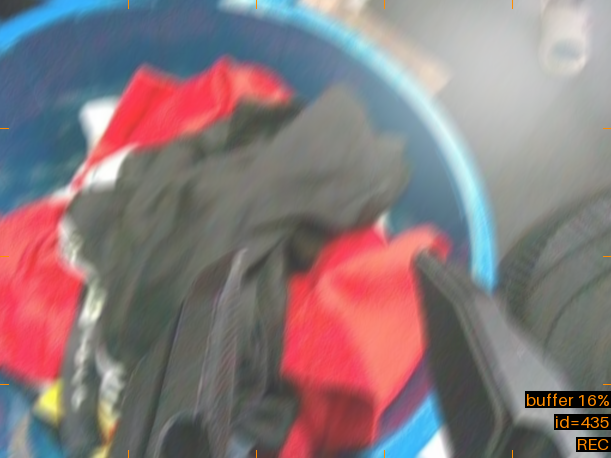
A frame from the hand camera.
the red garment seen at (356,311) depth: 23.7 centimetres
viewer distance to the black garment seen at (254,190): 21.0 centimetres
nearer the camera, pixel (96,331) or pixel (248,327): Pixel (248,327)
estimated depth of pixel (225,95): 31.3 centimetres
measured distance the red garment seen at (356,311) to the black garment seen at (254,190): 7.8 centimetres
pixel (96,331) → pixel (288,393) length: 10.7 centimetres
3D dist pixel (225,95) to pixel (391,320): 17.9 centimetres
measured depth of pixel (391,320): 23.7 centimetres
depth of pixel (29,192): 32.0 centimetres
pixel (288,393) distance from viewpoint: 22.3 centimetres
